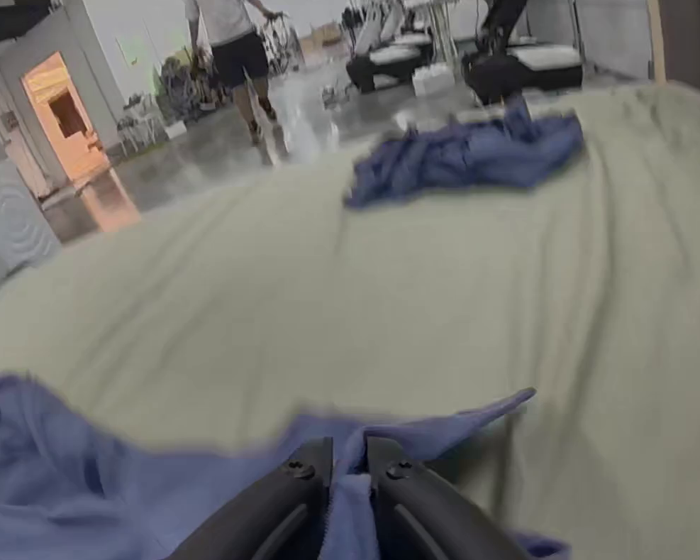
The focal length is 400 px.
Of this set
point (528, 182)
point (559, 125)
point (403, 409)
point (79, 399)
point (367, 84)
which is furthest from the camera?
point (367, 84)

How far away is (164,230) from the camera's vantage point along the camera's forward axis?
71.5 cm

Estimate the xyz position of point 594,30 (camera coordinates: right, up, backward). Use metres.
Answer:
(1.789, 1.814, -2.223)

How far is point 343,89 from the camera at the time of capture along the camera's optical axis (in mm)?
3879

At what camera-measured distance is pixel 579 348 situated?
0.254 m

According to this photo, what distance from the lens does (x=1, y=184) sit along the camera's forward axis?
6.644 ft

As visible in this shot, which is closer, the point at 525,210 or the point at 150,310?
the point at 525,210

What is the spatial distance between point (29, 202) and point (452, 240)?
3102mm

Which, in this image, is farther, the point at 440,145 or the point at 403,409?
the point at 440,145

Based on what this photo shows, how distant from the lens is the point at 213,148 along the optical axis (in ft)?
12.287

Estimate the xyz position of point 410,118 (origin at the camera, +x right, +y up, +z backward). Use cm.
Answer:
(40.3, 107.0, -253.2)

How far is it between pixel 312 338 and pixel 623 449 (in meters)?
0.254

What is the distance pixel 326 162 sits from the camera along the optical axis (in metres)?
0.739

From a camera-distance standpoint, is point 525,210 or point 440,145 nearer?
point 525,210

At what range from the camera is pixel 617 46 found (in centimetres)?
203.6

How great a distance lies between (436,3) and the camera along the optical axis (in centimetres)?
293.5

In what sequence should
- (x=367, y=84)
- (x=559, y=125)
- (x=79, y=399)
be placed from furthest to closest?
(x=367, y=84), (x=559, y=125), (x=79, y=399)

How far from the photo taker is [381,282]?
1.265 feet

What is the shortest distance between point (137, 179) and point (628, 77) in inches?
178.05

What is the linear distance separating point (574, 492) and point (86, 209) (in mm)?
4628

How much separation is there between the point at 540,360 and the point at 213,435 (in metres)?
0.246

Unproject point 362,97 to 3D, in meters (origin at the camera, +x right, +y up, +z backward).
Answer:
(0.116, 1.712, -3.549)

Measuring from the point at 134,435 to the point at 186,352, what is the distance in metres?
0.103
